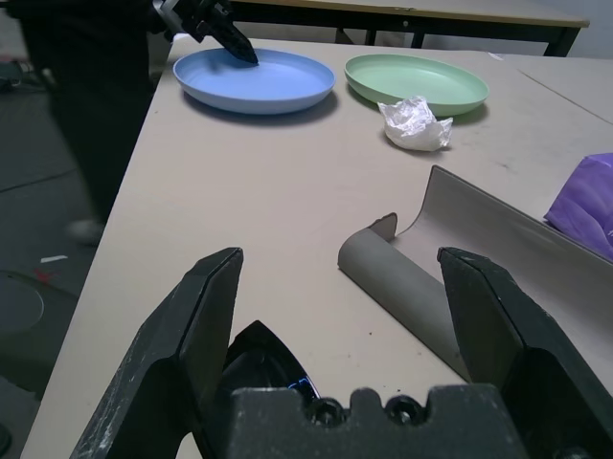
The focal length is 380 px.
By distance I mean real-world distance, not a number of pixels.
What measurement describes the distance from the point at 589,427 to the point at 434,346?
144 millimetres

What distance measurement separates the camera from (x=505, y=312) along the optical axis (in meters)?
0.086

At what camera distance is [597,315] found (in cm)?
21.1

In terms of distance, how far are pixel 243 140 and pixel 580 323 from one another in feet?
1.007

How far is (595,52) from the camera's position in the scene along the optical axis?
4.932ft

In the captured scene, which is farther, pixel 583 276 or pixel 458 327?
pixel 583 276

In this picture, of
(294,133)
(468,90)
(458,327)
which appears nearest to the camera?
(458,327)

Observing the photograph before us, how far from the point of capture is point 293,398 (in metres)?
0.062

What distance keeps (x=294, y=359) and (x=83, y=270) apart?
1.325 metres

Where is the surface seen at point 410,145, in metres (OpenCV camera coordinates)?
(0.112, -0.086, 0.385)

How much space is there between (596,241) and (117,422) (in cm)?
32.5

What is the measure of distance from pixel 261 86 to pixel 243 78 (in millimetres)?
32

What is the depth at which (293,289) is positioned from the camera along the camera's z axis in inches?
9.22

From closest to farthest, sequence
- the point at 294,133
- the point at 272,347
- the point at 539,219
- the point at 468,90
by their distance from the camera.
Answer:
the point at 272,347 → the point at 539,219 → the point at 294,133 → the point at 468,90

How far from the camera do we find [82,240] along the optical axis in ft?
4.543

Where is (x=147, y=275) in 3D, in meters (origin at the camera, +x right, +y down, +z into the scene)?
(-0.093, 0.028, 0.230)

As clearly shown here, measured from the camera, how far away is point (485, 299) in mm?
93

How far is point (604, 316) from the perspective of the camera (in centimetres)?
20.8

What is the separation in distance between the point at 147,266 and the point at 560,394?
22.1cm

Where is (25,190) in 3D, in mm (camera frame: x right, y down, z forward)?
(-1162, -165, 1578)

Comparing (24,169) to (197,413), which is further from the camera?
(24,169)

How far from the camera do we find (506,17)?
1167 mm
